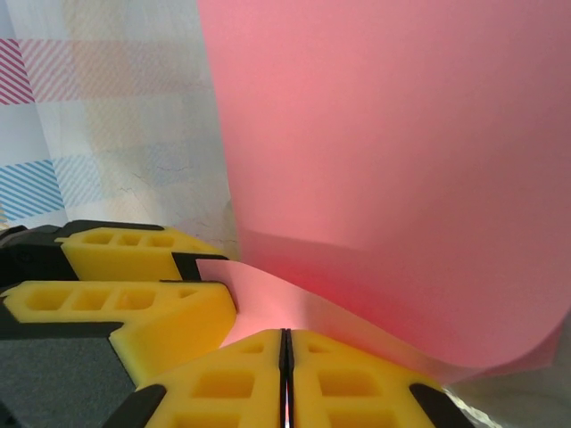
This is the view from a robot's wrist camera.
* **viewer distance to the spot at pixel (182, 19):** 4.9 inches
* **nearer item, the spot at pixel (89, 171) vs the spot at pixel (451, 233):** the spot at pixel (451, 233)
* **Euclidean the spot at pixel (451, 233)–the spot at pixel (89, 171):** 12.9 inches
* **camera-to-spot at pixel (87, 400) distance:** 3.6 inches
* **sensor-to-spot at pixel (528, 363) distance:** 2.5 inches
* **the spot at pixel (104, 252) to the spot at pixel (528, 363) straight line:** 5.0 inches
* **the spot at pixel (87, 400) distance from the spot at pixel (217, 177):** 3.2 inches
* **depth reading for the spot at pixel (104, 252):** 5.0 inches
